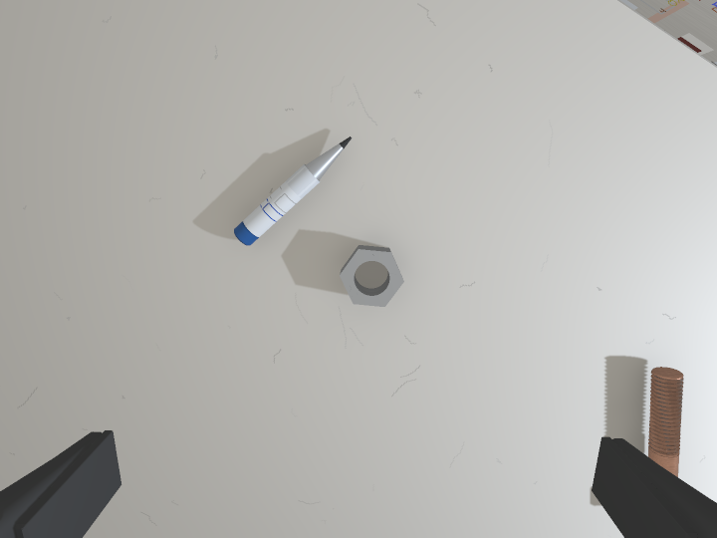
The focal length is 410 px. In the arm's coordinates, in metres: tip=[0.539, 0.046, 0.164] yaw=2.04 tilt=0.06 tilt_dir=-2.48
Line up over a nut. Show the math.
Nut: pixel (374, 293)
Spot straight below the gripper: (361, 284)
Error right in the image ≈ 0.008 m
Error up in the image ≈ -0.003 m
Image right, in the arm's axes = (cos(yaw), sin(yaw)) = (cos(2.04), sin(2.04)) = (-0.452, 0.892)
Image up, in the arm's axes = (-sin(yaw), cos(yaw)) = (-0.892, -0.452)
Move = error right · image right + error up · image up = 0.008 · (-0.452, 0.892) + (-0.003) · (-0.892, -0.452) = (-0.001, 0.008) m
Target = tip + move = (0.539, 0.046) + (-0.001, 0.008) = (0.538, 0.054) m
Length of the move = √((-0.001)² + 0.008²) = 0.008 m
Lined up before moving (within 0.02 m)? 0.008 < 0.02, so yes
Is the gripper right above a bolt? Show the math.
Bolt: pixel (665, 417)
Spot straight below the gripper: (361, 284)
Error right in the image ≈ 0.182 m
Error up in the image ≈ -0.076 m
Image right, in the arm's axes = (cos(yaw), sin(yaw)) = (cos(2.04), sin(2.04)) = (-0.452, 0.892)
Image up, in the arm's axes = (-sin(yaw), cos(yaw)) = (-0.892, -0.452)
Move = error right · image right + error up · image up = 0.182 · (-0.452, 0.892) + (-0.076) · (-0.892, -0.452) = (-0.014, 0.197) m
Target = tip + move = (0.539, 0.046) + (-0.014, 0.197) = (0.525, 0.243) m
Length of the move = √((-0.014)² + 0.197²) = 0.197 m
Lined up (within 0.02 m)? 0.197 ≥ 0.02, so no
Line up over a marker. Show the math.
Marker: pixel (286, 196)
Spot straight below the gripper: (361, 284)
Error right in the image ≈ -0.043 m
Error up in the image ≈ 0.052 m
Image right, in the arm's axes = (cos(yaw), sin(yaw)) = (cos(2.04), sin(2.04)) = (-0.452, 0.892)
Image up, in the arm's axes = (-sin(yaw), cos(yaw)) = (-0.892, -0.452)
Move = error right · image right + error up · image up = -0.043 · (-0.452, 0.892) + 0.052 · (-0.892, -0.452) = (-0.027, -0.062) m
Target = tip + move = (0.539, 0.046) + (-0.027, -0.062) = (0.512, -0.016) m
Length of the move = √((-0.027)² + (-0.062)²) = 0.068 m
Lined up before moving (within 0.02 m)? 0.068 ≥ 0.02, so no
